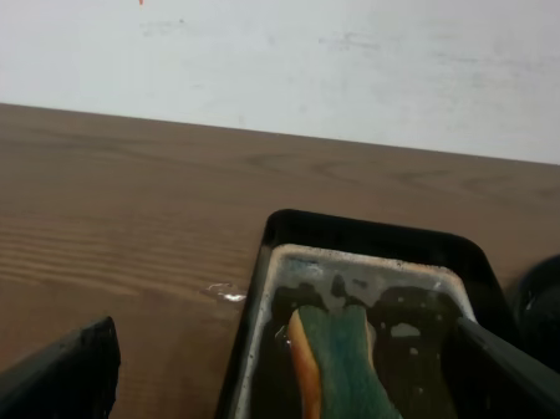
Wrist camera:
The TCP must translate sideways to align with the wet pan at (380, 235), by eighty-six millimetres right.
